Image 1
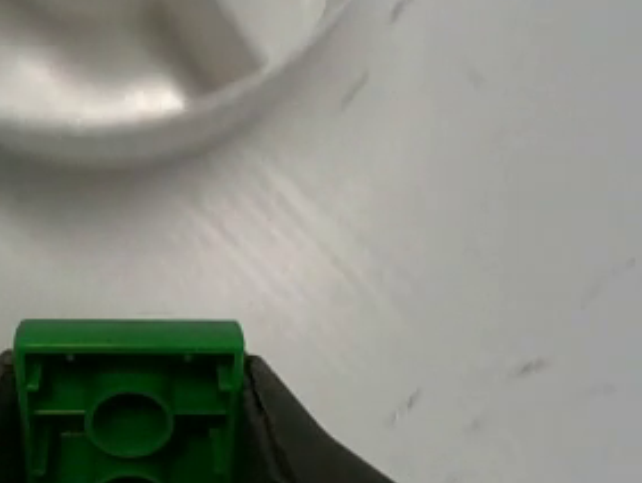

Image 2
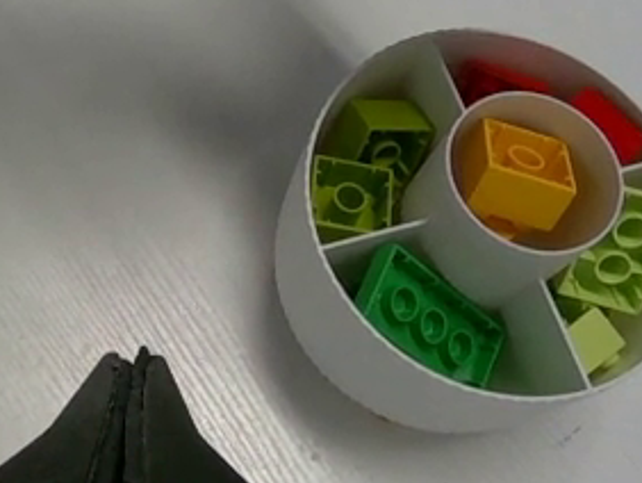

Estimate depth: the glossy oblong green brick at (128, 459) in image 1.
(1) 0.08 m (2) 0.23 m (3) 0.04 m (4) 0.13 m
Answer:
4
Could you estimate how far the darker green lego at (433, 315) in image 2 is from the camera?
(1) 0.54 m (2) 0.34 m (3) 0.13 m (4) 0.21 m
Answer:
2
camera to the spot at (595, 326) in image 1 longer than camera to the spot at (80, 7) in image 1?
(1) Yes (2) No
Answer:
1
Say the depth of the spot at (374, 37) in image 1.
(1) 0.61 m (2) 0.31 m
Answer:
2
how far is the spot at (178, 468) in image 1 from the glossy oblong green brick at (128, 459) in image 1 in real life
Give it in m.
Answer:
0.01 m
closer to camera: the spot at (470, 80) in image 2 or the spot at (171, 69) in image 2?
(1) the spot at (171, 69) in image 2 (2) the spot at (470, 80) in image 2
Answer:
2
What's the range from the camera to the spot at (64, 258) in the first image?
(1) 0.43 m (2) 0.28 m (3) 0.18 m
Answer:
2
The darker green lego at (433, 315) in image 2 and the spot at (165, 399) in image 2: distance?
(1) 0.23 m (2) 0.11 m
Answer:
1
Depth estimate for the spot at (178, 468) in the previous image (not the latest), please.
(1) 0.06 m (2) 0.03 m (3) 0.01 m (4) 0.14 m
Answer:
4
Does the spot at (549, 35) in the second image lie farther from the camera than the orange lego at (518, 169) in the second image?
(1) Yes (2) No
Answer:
1
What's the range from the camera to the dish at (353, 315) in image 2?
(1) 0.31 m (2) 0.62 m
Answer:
1
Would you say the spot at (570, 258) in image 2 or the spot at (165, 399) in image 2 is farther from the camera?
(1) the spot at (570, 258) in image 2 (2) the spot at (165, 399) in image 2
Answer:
1
